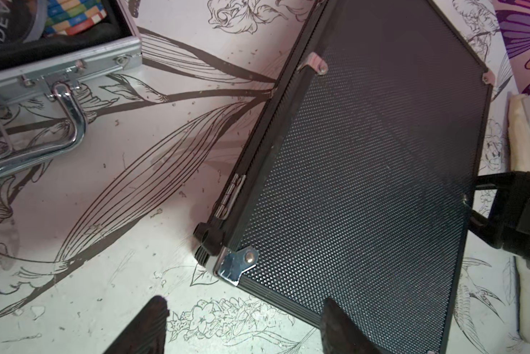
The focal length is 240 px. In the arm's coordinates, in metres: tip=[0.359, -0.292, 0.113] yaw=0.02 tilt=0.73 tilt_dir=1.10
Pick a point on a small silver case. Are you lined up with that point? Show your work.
Small silver case: pixel (21, 70)
Where the gripper would land, going straight down: (195, 265)
Gap right in the image ≈ -0.104 m
Gap up in the image ≈ 0.107 m
Image right, in the arm's axes = (cos(yaw), sin(yaw)) = (cos(0.02), sin(0.02)) = (1.000, 0.020)
Image up, in the arm's axes = (-sin(yaw), cos(yaw)) = (-0.020, 1.000)
Move = gap right × image right + gap up × image up = -0.104 × (1.000, 0.020) + 0.107 × (-0.020, 1.000) = (-0.106, 0.105) m
Target = tip + move = (0.359, -0.292) + (-0.106, 0.105) = (0.253, -0.187) m
Distance to move = √((-0.106)² + 0.105²) = 0.149 m
Lined up (within 0.02 m)? 0.149 ≥ 0.02, so no
